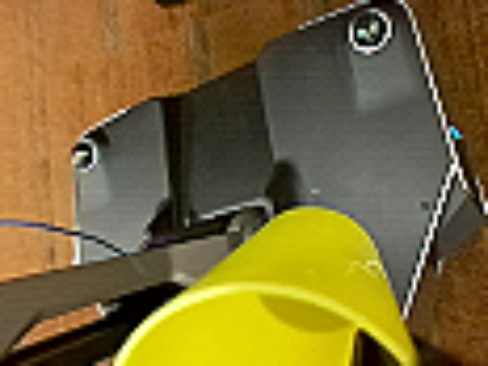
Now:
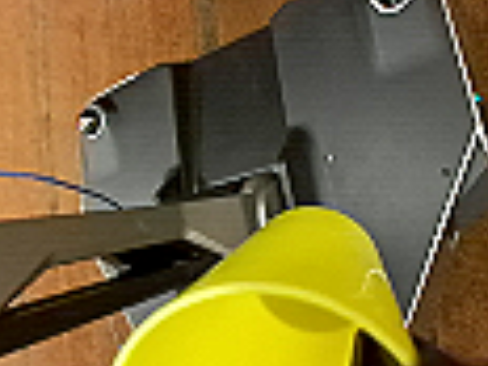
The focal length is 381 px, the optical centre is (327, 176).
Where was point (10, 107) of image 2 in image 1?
[7, 152]
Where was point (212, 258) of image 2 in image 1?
hidden
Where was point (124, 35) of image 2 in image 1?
[120, 85]
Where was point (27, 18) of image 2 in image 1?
[23, 65]
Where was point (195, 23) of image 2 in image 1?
[191, 75]
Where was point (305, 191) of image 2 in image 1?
hidden
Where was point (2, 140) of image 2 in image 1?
out of view
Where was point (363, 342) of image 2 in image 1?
on the gripper
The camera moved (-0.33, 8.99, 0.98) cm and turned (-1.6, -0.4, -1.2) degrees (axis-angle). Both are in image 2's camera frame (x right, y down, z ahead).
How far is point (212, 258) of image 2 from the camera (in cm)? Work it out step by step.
Match in image 1: hidden, so can't triangulate
Estimated depth ≈ 36.8 cm
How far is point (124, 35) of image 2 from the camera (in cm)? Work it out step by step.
Match in image 1: (120, 85)
Lens distortion: small
Corrected for the turn = (120, 85) rotated by (1.6, 0.4, 1.2) degrees = (124, 70)
Disparity in y = 70 - 35 = 35 px
Pixels from centre = 70 - 176 = -106 px
Depth = (focal length · move down - pixels from centre · move ahead) / disparity = (381 · 8.99 - (-106) · 0.98) / 35 = (3425.19 - (-103.88)) / 35 = 3529.07 / 35 = 100.8 cm
